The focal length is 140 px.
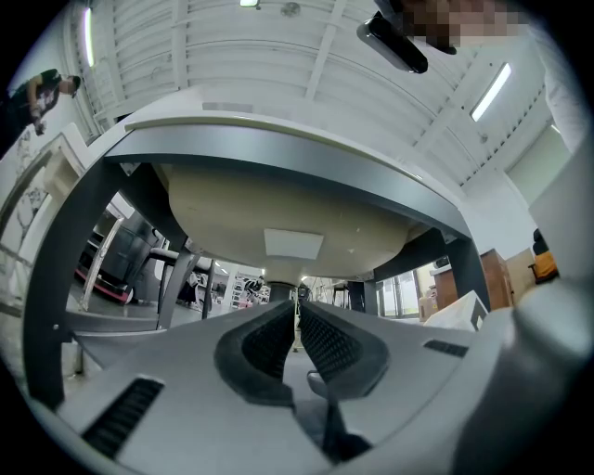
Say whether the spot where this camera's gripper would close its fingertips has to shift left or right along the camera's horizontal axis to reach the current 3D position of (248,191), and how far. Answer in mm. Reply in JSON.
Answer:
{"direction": "left", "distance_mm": 72}

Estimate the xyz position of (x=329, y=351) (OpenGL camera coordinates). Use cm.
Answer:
(1.9, -6.8, -6.7)

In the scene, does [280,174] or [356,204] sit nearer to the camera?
[280,174]

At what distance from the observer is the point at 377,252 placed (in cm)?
22.8

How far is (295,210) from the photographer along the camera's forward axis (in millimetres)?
182

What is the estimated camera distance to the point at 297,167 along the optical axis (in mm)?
122

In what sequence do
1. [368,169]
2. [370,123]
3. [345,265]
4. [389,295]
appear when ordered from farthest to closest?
[389,295] > [370,123] > [345,265] > [368,169]

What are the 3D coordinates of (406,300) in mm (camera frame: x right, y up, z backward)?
(3262, -1941, -3317)

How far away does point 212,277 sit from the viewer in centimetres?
78.5

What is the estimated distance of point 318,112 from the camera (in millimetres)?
1553

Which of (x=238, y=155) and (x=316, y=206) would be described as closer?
(x=238, y=155)

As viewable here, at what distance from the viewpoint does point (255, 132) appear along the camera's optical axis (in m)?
0.141

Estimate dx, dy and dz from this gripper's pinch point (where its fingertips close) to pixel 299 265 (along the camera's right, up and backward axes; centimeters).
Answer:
(-0.4, -0.3, -14.3)

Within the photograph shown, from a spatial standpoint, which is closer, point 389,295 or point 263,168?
point 263,168

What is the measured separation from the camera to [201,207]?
6.95 inches

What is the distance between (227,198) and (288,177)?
9.8 centimetres

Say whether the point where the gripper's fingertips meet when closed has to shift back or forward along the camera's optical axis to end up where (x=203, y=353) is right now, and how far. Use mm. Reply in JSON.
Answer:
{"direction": "back", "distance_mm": 72}

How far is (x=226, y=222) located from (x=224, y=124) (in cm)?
13.2

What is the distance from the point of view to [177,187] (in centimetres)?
16.9

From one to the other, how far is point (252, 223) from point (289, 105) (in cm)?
205.2

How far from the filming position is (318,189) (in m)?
0.132

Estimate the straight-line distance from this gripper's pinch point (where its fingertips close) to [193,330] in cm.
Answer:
8.3

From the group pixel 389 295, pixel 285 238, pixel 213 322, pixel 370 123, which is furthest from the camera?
pixel 389 295

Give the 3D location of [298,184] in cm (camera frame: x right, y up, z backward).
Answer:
(0.1, 4.9, -12.9)

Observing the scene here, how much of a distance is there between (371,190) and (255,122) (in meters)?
0.161

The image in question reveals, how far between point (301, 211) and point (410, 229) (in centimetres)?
30.7

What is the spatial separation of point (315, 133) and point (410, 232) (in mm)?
334
